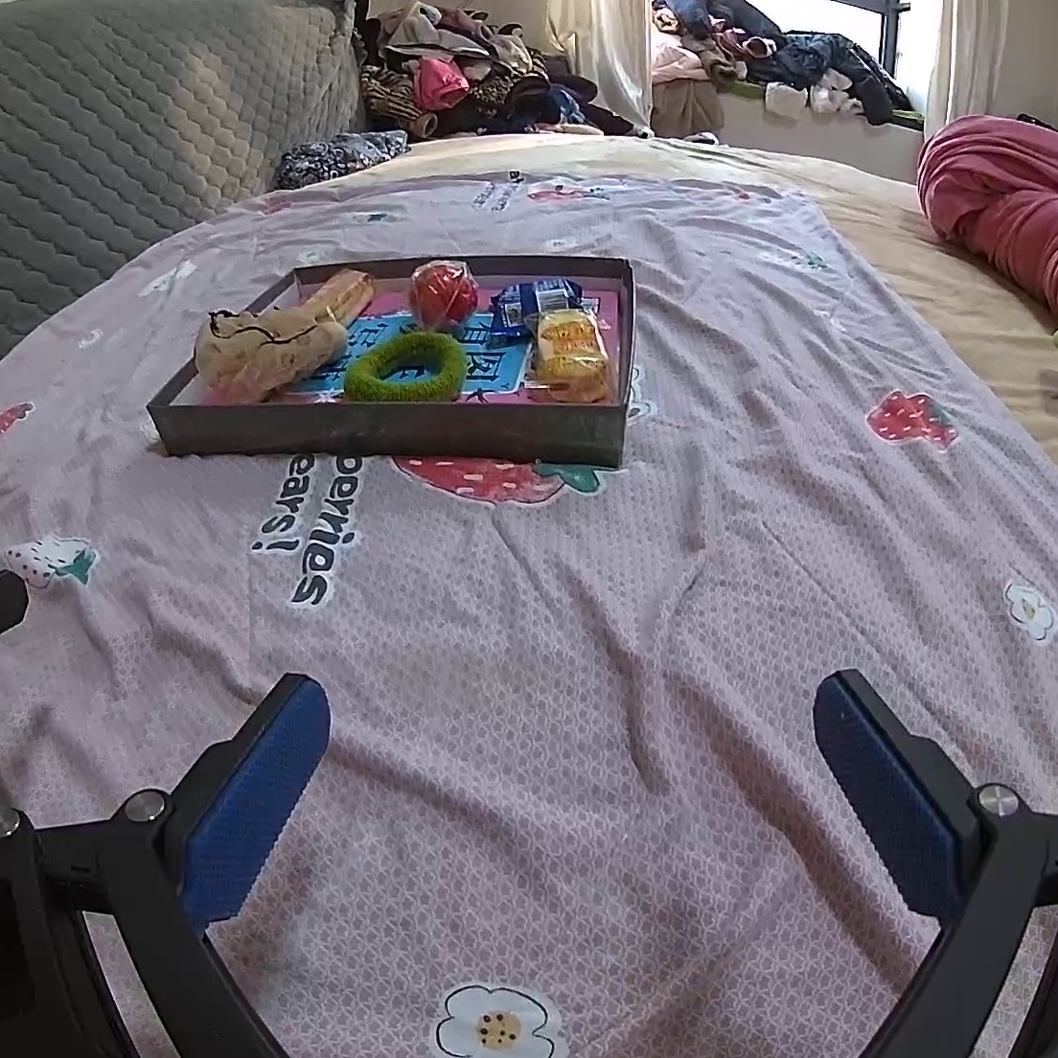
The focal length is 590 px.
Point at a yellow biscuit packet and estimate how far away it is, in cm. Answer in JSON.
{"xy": [572, 366], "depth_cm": 32.1}
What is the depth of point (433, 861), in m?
0.143
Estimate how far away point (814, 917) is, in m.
0.128
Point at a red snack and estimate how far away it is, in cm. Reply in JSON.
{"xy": [445, 293], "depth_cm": 37.3}
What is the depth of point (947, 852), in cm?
5.8
